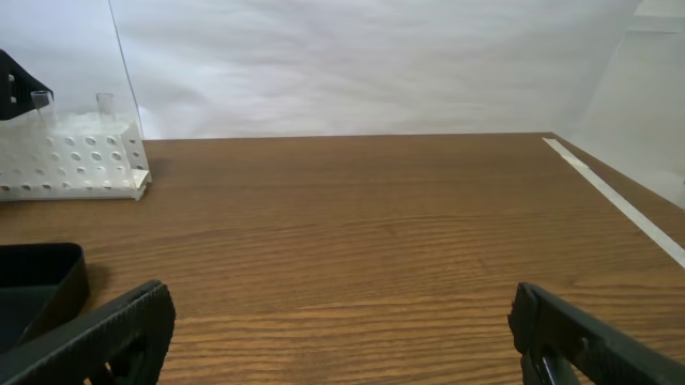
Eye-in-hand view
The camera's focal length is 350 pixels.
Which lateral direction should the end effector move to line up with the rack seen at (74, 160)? left
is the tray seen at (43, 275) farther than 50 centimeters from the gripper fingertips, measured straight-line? No
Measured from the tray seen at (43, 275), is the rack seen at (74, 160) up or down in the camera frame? up
